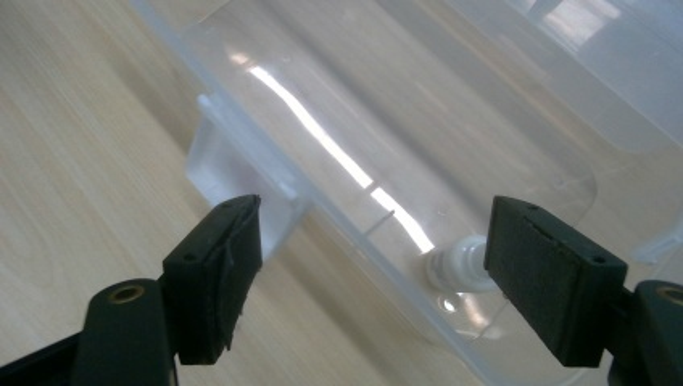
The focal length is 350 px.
measured depth of the spot at pixel <329, 193>:
24.0 centimetres.
the spot at pixel <482, 131> depth:
25.7 centimetres.
3D distance between the spot at pixel <672, 222> and the spot at pixel <395, 53>:
23.2 centimetres.
